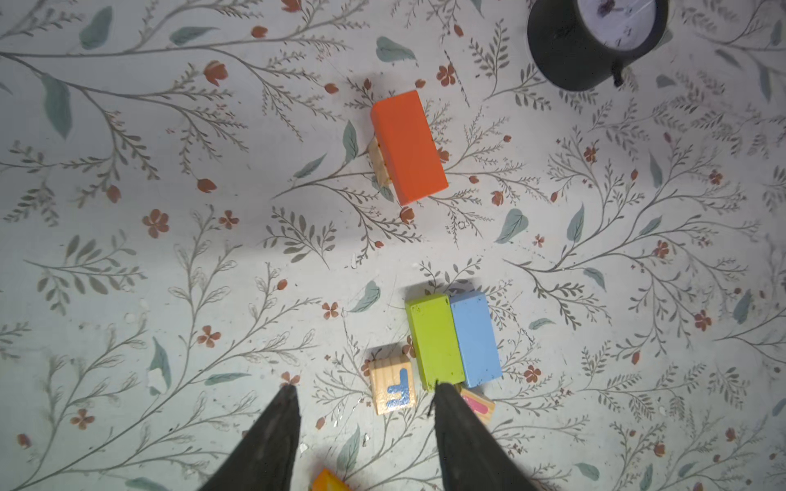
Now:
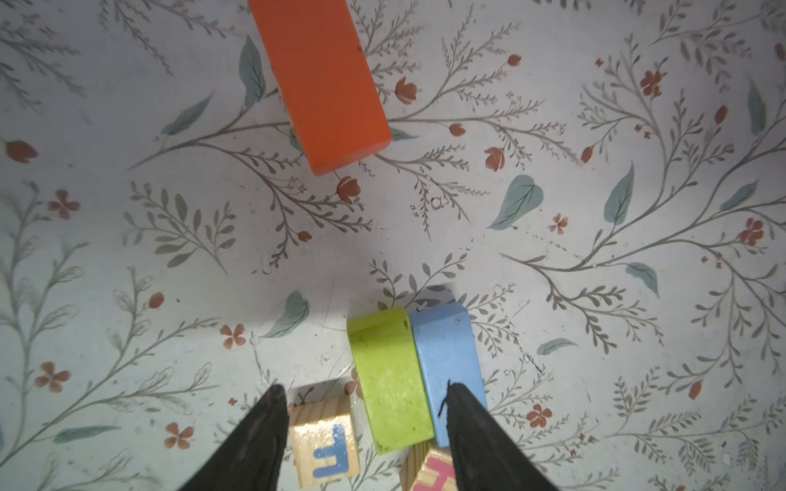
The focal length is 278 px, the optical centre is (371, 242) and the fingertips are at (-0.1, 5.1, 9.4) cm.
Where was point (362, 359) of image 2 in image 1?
[419, 325]
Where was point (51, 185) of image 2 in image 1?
[222, 207]
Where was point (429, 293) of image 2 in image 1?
[458, 285]
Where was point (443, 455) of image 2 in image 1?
[471, 394]
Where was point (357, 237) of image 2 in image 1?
[411, 246]
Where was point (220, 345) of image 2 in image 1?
[321, 317]
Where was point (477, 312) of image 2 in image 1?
[489, 298]
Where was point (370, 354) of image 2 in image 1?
[424, 321]
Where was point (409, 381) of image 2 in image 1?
[449, 341]
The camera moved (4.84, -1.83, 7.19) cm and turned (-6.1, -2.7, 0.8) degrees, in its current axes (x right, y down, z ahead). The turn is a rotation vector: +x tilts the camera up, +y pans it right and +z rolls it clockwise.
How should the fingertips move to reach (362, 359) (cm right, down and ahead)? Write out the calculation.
In image 1: (419, 325)
Lens distortion: small
Without the rotation = (419, 325) rotated by (6.1, 2.7, -0.8) degrees = (432, 293)
Parallax in x = 432 - 362 = 70 px
Pixels from centre = 432 - 371 = 61 px
Depth = (focal length * move right - pixels from centre * move ahead) / parallax = (278 * 4.84 - 61 * 7.19) / 70 = (1345.52 - 438.59) / 70 = 906.93 / 70 = 13.0 cm
Right of the camera: about -0.4 cm
Down from the camera: about 5.2 cm
From the fingertips = (right, down, depth) - fingertips = (-0.4, 5.2, 13.0) - (-0.1, 5.1, 9.4) = (-0.3, 0.1, 3.6) cm
Between the fingers? no
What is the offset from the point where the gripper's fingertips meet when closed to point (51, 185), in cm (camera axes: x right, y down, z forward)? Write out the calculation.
In image 1: (222, 207)
Lens distortion: small
Without the rotation = (222, 207) rotated by (6.1, 2.7, -0.8) degrees = (235, 180)
Parallax in x = 235 - 51 = 184 px
Pixels from centre = 235 - 371 = -136 px
Depth = (focal length * move right - pixels from centre * move ahead) / parallax = (278 * 4.84 - (-136) * 7.19) / 184 = (1345.52 - (-977.84)) / 184 = 2323.36 / 184 = 12.6 cm
Right of the camera: about -14.6 cm
Down from the camera: about -2.4 cm
From the fingertips = (right, down, depth) - fingertips = (-14.6, -2.4, 12.6) - (-0.1, 5.1, 9.4) = (-14.5, -7.5, 3.2) cm
Between the fingers? no
